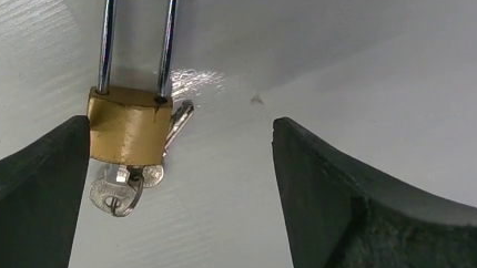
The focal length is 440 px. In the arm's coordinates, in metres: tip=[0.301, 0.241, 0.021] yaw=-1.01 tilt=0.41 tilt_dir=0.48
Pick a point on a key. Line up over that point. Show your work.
Key: pixel (152, 174)
Going straight down, the gripper lands at: (179, 103)
Offset right in the image ≈ -0.012 m
Offset up in the image ≈ -0.034 m
Image right, in the arm's axes = (cos(yaw), sin(yaw)) = (cos(-1.01), sin(-1.01)) = (0.532, -0.847)
Image up, in the arm's axes = (-sin(yaw), cos(yaw)) = (0.847, 0.532)
Move = offset right × image right + offset up × image up = -0.012 × (0.532, -0.847) + (-0.034) × (0.847, 0.532) = (-0.035, -0.008) m
Goal = tip + move = (0.301, 0.241) + (-0.035, -0.008) = (0.266, 0.233) m
Length of the move = √((-0.035)² + (-0.008)²) = 0.036 m
Lined up before moving (within 0.02 m)? 0.036 ≥ 0.02, so no
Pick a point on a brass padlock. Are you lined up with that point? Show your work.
Brass padlock: pixel (130, 119)
Going straight down, the gripper lands at: (179, 103)
Offset right in the image ≈ -0.017 m
Offset up in the image ≈ 0.000 m
Image right, in the arm's axes = (cos(yaw), sin(yaw)) = (cos(-1.01), sin(-1.01)) = (0.532, -0.847)
Image up, in the arm's axes = (-sin(yaw), cos(yaw)) = (0.847, 0.532)
Move = offset right × image right + offset up × image up = -0.017 × (0.532, -0.847) + 0.000 × (0.847, 0.532) = (-0.009, 0.014) m
Goal = tip + move = (0.301, 0.241) + (-0.009, 0.014) = (0.292, 0.255) m
Length of the move = √((-0.009)² + 0.014²) = 0.017 m
Lined up (within 0.02 m)? 0.017 < 0.02, so yes
